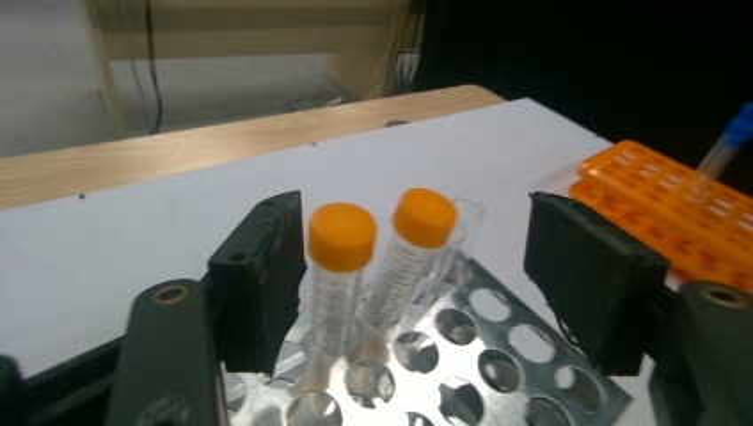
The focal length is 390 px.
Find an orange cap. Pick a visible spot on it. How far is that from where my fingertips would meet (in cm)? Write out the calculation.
Where the fingertips would meet: at (411, 235), depth ≈ 11.2 cm
Orange cap: at (341, 224), depth ≈ 11.4 cm
Ahead = object depth - fingertip depth = 11.4 - 11.2 = 0.2 cm
Right of the fingertips ≈ -2.0 cm
Down from the fingertips ≈ -0.3 cm
Distance = √(ahead² + right² + down²) = √(0.2² + (-2.0)² + (-0.3)²) = 2.0 cm
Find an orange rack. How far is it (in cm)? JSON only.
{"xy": [634, 181], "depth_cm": 35.3}
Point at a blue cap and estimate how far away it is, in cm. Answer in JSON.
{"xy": [737, 132], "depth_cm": 29.4}
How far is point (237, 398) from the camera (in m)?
0.125
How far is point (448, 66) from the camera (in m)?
1.422
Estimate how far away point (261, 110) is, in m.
1.764
